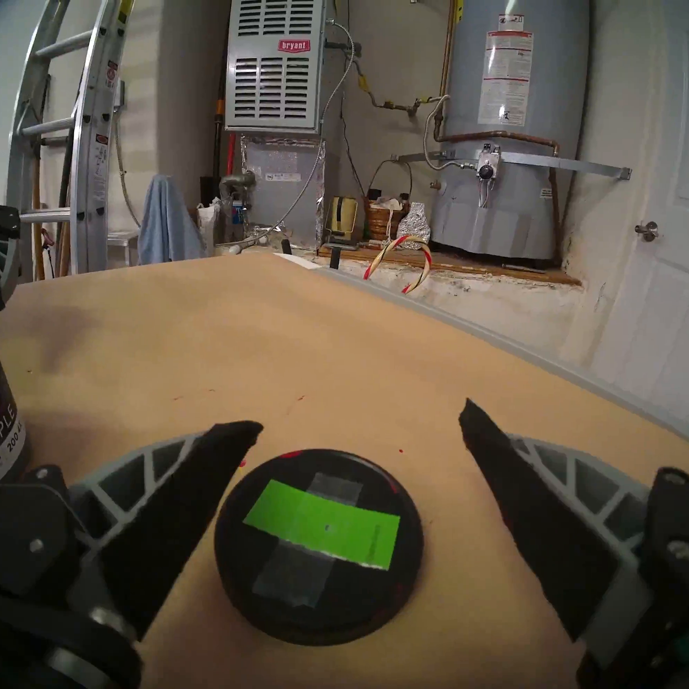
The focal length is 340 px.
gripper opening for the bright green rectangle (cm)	1.9
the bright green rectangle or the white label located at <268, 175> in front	bright green rectangle
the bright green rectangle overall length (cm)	5.2
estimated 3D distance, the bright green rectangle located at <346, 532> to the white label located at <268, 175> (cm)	154.7
